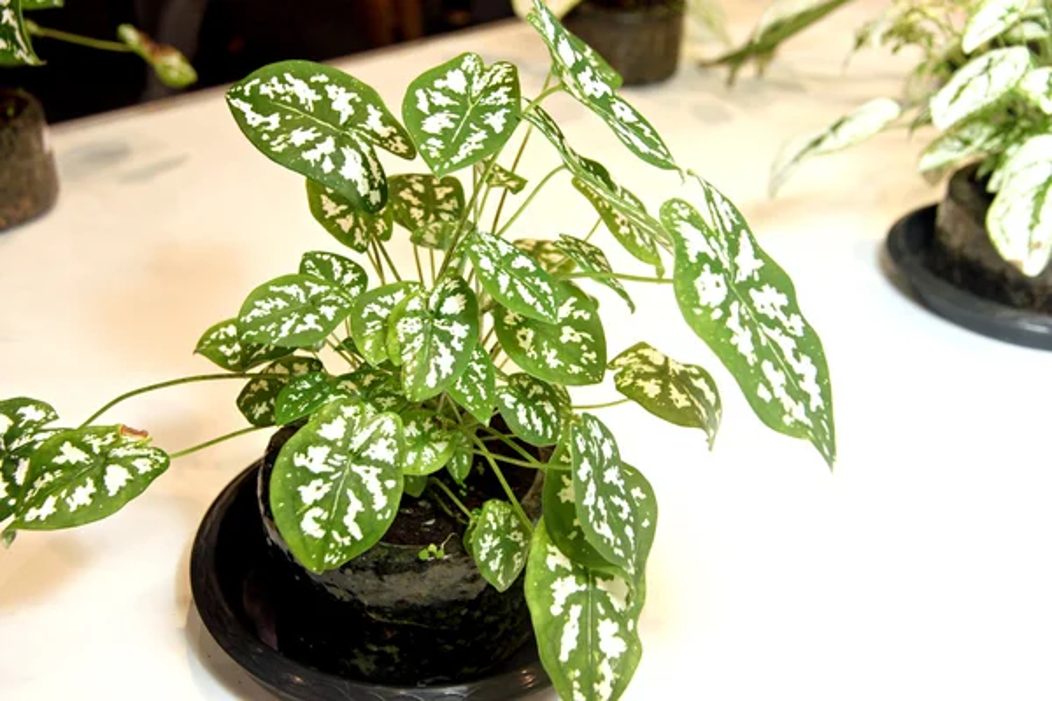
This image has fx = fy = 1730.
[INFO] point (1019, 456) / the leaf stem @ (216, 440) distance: 385 mm
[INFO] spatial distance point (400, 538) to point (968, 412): 331 mm
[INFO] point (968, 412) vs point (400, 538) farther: point (968, 412)
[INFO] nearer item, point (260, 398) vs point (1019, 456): point (260, 398)
